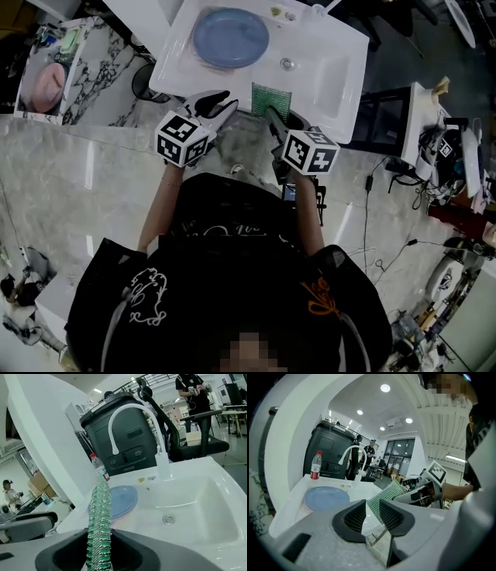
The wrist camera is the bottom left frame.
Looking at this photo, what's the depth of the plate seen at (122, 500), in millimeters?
About 430 millimeters
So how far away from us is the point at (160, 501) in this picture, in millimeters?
About 351 millimeters
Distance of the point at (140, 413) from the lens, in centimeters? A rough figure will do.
About 68 centimeters
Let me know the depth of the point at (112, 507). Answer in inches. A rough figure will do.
About 16 inches
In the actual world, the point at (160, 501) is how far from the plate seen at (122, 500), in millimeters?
About 176 millimeters
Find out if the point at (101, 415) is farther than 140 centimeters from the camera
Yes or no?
No
